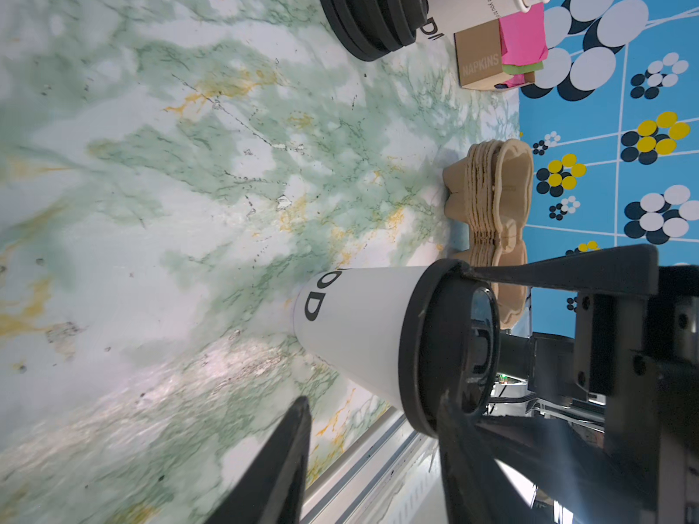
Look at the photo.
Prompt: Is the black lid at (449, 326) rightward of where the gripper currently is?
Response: yes

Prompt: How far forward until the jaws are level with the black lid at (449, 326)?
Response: Looks like 4.0 cm.

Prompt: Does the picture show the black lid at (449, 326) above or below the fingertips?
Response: In the picture, the black lid at (449, 326) is above the fingertips.

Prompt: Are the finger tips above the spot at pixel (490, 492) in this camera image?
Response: Yes.

